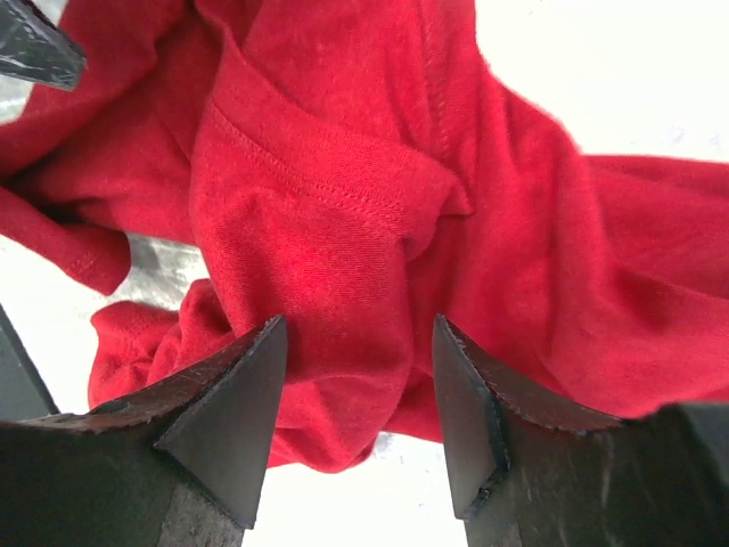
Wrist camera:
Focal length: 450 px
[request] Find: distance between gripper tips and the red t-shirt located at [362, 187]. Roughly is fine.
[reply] 2 in
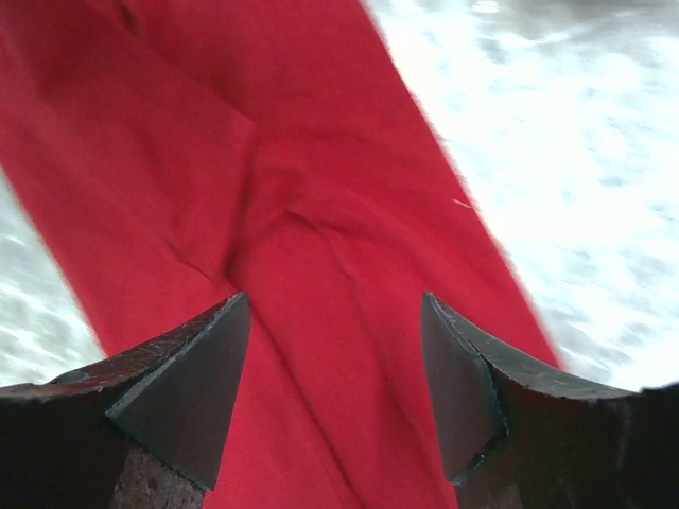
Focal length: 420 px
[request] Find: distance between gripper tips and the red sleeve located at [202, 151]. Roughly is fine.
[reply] 7 in
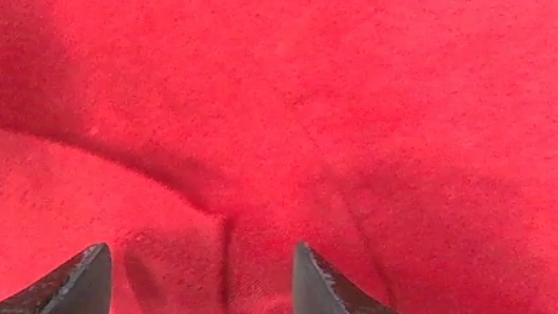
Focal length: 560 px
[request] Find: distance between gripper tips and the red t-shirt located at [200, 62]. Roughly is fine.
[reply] 2 in
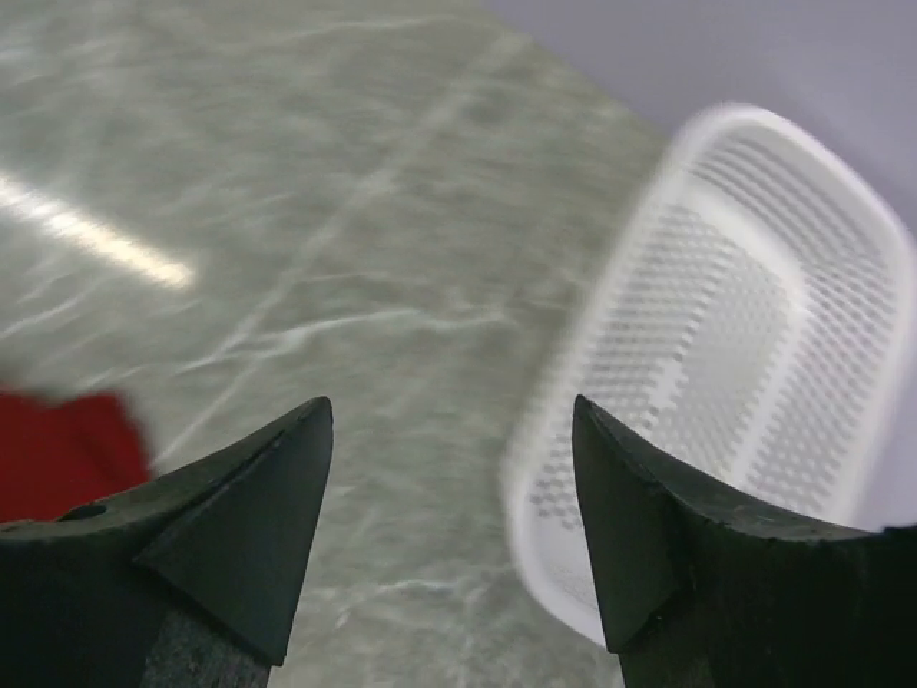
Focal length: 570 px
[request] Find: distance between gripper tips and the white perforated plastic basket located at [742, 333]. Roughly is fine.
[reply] 15 in
